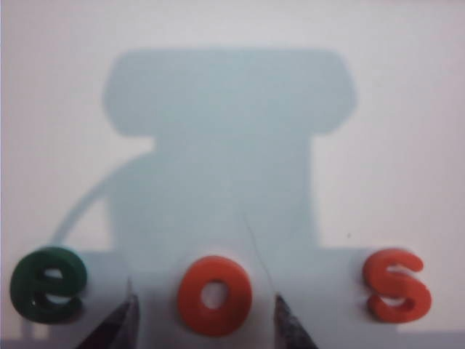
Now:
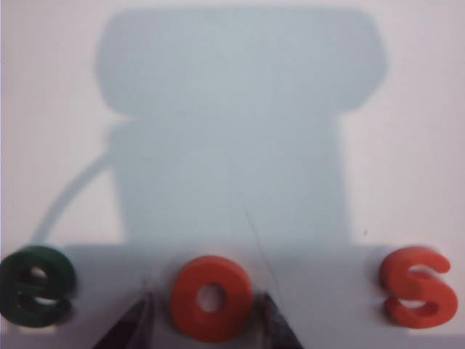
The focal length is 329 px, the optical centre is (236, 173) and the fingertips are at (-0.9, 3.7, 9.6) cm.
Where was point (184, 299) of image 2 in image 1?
[190, 296]
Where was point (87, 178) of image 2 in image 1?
[103, 191]
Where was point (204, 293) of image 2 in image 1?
[209, 289]
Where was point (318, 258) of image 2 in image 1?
[309, 259]
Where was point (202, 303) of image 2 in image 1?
[207, 299]
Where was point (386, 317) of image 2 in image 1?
[369, 313]
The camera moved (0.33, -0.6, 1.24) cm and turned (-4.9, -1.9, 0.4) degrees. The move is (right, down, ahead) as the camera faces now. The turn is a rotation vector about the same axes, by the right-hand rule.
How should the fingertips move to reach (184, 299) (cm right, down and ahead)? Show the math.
Match in image 1: (190, 296)
Lens distortion: small
Without the rotation = (190, 296) rotated by (4.9, 1.9, -0.4) degrees = (203, 265)
Parallax in y = 265 - 299 = -34 px
Pixels from centre = 265 - 173 = 92 px
Depth = (focal length * move down - pixels from centre * move ahead) / parallax = (329 * (-0.6) - 92 * 1.24) / (-34) = (-197.4 - 114.08) / (-34) = -311.48 / (-34) = 9.2 cm
Right of the camera = (x - centre x) * depth / focal length = (184 - 236) * 9.2 / 329 = -1.5 cm
Down from the camera = (y - centre y) * depth / focal length = (299 - 173) * 9.2 / 329 = 3.5 cm
From the fingertips = (right, down, depth) - fingertips = (-1.5, 3.5, 9.2) - (-0.9, 3.7, 9.6) = (-0.6, -0.2, -0.4) cm
If I closed now, would that point be between the fingertips? yes
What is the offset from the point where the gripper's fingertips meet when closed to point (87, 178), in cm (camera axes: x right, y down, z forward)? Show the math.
Match in image 1: (103, 191)
Lens distortion: small
Without the rotation = (103, 191) rotated by (4.9, 1.9, -0.4) degrees = (116, 164)
Parallax in x = 116 - 87 = 29 px
Pixels from centre = 116 - 236 = -120 px
Depth = (focal length * move right - pixels from centre * move ahead) / parallax = (329 * 0.33 - (-120) * 1.24) / 29 = (108.57 - (-148.8)) / 29 = 257.37 / 29 = 8.9 cm
Right of the camera = (x - centre x) * depth / focal length = (87 - 236) * 8.9 / 329 = -4.0 cm
Down from the camera = (y - centre y) * depth / focal length = (178 - 173) * 8.9 / 329 = 0.1 cm
From the fingertips = (right, down, depth) - fingertips = (-4.0, 0.1, 8.9) - (-0.9, 3.7, 9.6) = (-3.1, -3.6, -0.7) cm
If I closed now, would that point be between the fingertips? no
